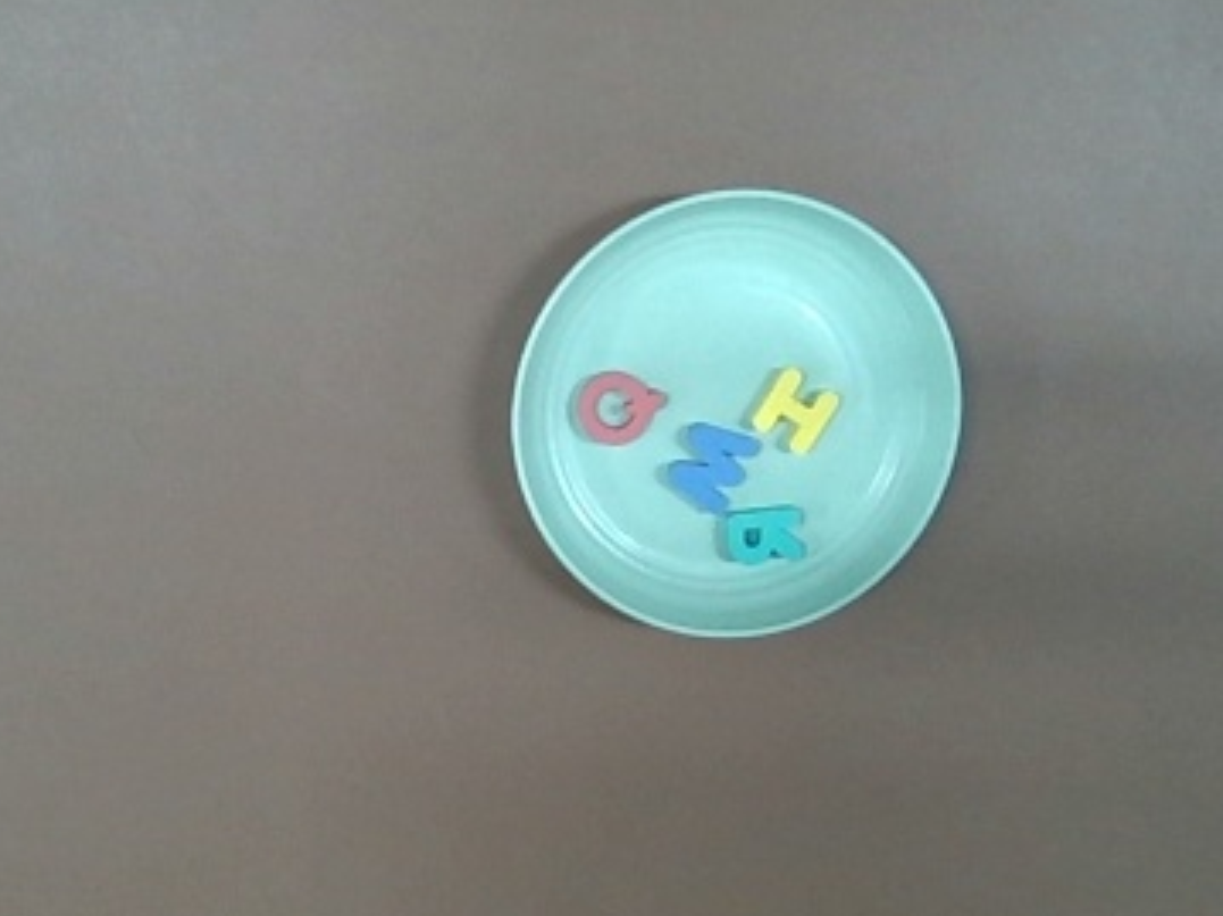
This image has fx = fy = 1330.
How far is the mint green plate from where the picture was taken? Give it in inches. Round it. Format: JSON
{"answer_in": 23}
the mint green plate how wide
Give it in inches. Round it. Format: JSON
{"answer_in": 8}
